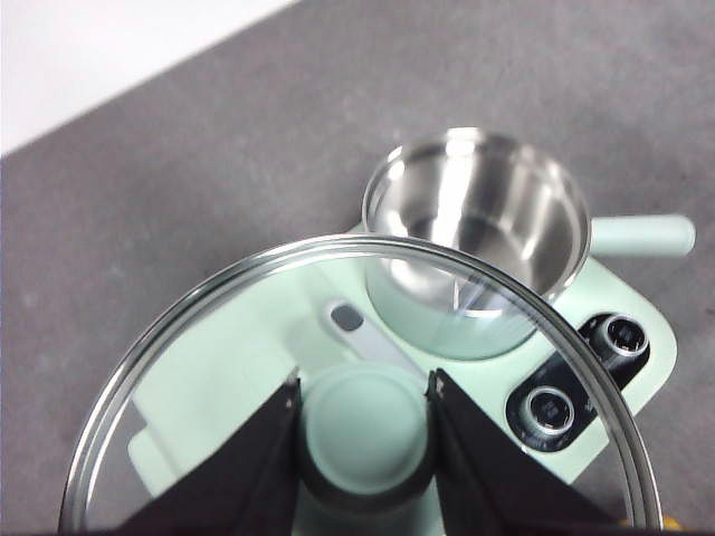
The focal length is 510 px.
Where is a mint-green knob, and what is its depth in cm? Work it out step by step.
Position in the image: (365, 452)
Endpoints: (365, 363), (365, 511)
Span in the image = 511 − 363 = 148 px
True span ≈ 3.0 cm
Distance = focal length × true span / span in the image = 510 × 3.0 / 148 = 10.3 cm
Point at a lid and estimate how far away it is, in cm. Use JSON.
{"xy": [298, 309], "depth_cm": 38.0}
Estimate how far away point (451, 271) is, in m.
0.178
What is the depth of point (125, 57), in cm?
59.8
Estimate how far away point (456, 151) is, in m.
0.390
